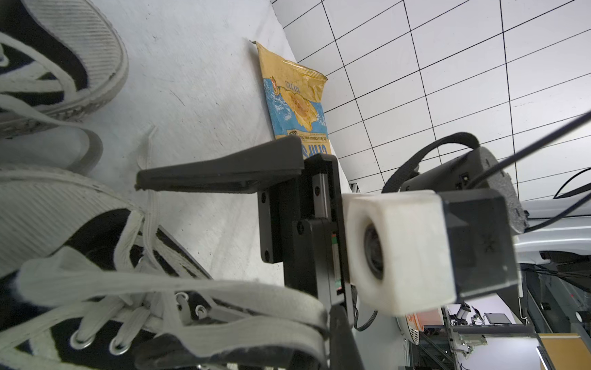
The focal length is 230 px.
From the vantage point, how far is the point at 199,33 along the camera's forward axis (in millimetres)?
291

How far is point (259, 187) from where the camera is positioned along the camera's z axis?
0.440ft

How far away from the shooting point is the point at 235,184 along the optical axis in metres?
0.117

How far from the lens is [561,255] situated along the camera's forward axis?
0.272 m

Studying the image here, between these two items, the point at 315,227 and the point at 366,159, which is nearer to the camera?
the point at 315,227

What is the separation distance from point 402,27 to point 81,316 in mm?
627

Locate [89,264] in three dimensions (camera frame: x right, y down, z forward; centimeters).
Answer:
(-10.8, 4.0, 13.0)

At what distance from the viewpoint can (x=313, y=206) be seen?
12.6cm

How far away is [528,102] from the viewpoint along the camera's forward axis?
470 mm

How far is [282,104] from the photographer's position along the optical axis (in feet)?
1.302

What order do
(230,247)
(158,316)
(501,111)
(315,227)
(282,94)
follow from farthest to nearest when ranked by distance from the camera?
(501,111), (282,94), (230,247), (158,316), (315,227)

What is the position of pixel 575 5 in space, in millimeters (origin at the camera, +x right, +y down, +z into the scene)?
(513, -308, 381)

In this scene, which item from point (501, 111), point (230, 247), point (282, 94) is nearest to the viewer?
point (230, 247)

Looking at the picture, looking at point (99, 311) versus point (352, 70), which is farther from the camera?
point (352, 70)

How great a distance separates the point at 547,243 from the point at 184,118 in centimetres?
46.0

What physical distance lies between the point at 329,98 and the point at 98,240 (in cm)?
57.6

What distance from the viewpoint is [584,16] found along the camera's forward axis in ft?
1.260

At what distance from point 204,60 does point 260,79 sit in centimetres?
11.5

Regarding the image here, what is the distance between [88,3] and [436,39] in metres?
0.569

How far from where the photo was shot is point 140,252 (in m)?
0.147

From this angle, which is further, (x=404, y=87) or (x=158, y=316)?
(x=404, y=87)

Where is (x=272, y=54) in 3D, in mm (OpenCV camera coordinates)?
(-37, -204, 392)

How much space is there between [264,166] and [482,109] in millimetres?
623
